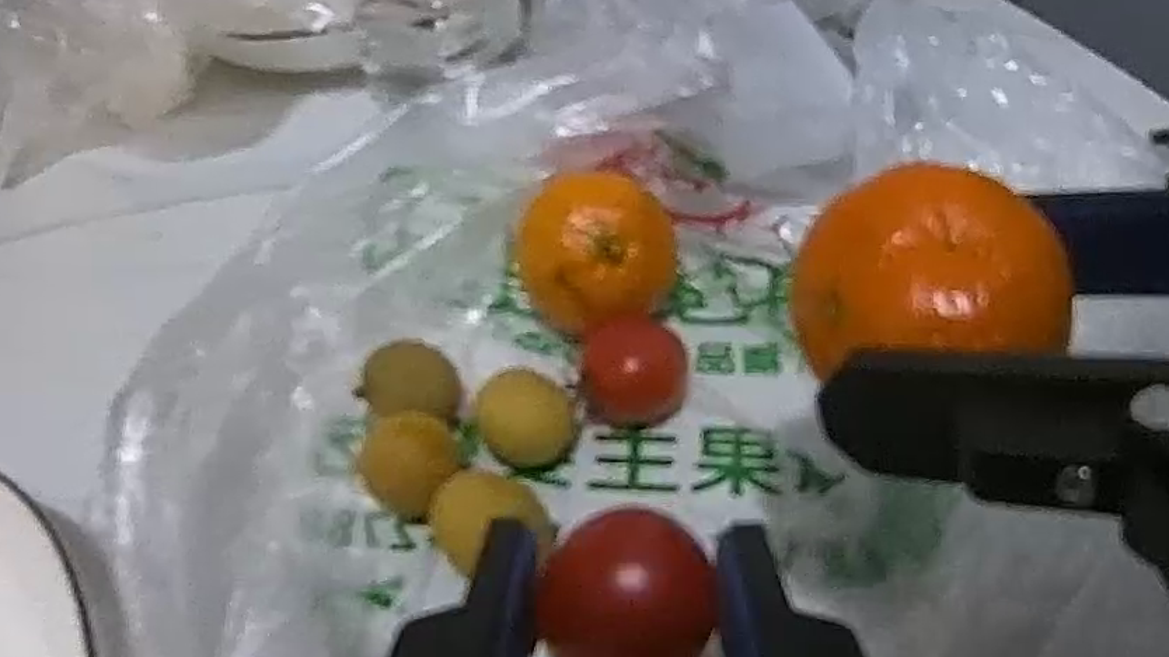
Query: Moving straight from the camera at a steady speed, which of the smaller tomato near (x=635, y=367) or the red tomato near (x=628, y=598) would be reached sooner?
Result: The red tomato.
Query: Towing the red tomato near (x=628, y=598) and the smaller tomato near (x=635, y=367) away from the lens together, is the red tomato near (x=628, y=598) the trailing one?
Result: Yes.
